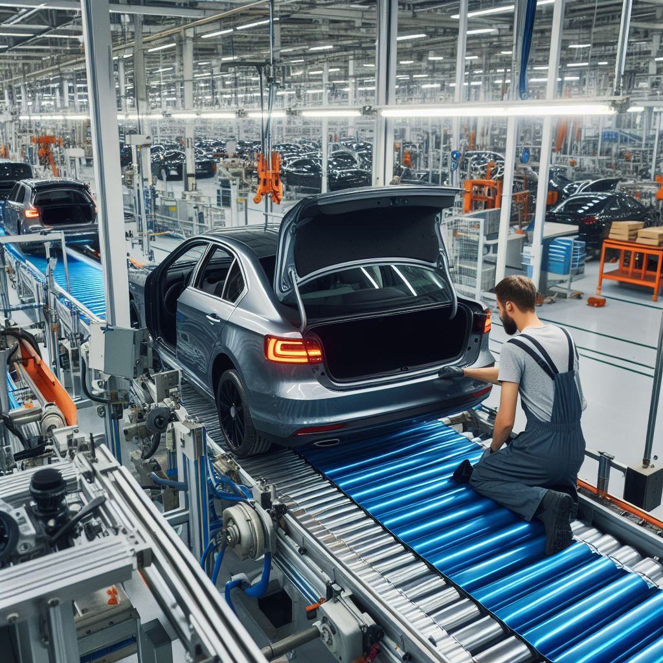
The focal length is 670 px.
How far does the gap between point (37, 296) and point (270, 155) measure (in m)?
3.81

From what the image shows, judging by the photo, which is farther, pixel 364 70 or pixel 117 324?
pixel 364 70

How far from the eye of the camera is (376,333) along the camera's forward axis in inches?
172

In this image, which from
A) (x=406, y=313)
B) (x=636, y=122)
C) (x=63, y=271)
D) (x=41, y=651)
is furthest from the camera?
(x=636, y=122)

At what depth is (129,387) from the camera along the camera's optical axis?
5.02m

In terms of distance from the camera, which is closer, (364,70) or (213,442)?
(213,442)

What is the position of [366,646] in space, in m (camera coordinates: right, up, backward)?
(0.13, -1.22, -2.61)

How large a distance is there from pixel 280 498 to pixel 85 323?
324cm

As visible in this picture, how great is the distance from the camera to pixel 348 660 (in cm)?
257

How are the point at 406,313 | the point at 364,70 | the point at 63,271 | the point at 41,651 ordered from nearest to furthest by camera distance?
the point at 41,651 → the point at 406,313 → the point at 63,271 → the point at 364,70

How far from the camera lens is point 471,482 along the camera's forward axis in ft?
12.7

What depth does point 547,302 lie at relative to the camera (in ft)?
34.9

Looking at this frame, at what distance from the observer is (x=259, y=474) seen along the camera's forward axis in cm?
408

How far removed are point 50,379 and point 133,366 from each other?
1.99 ft

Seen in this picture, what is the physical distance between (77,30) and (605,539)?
18773 mm

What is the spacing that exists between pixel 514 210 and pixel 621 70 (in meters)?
9.34

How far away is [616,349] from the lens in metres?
8.46

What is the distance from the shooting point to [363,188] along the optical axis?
12.4ft

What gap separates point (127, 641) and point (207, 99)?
113 feet

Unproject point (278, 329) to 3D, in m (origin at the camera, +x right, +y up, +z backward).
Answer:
(-0.30, 0.01, -3.76)

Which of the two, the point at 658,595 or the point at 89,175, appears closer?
the point at 658,595

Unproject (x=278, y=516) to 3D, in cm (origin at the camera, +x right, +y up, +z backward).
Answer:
(-26, -92, -333)

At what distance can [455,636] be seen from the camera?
279cm
